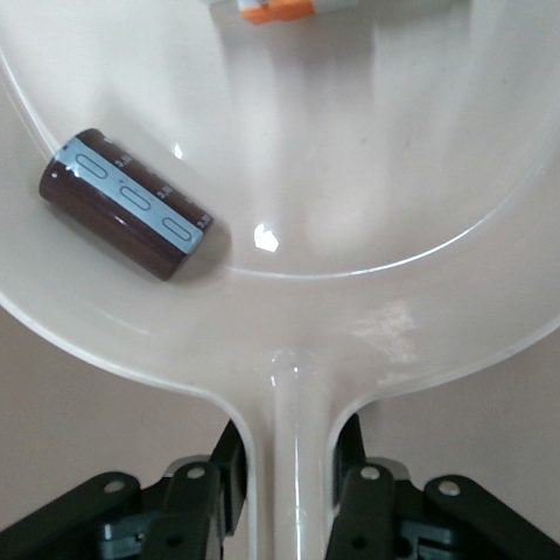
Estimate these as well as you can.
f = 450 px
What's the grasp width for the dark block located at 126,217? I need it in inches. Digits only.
1.2

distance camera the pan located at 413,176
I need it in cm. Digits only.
18.0

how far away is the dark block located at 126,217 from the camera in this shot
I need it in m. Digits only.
0.163

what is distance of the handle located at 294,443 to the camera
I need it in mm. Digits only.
139

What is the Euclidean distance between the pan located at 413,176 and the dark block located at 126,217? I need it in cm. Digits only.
11.0

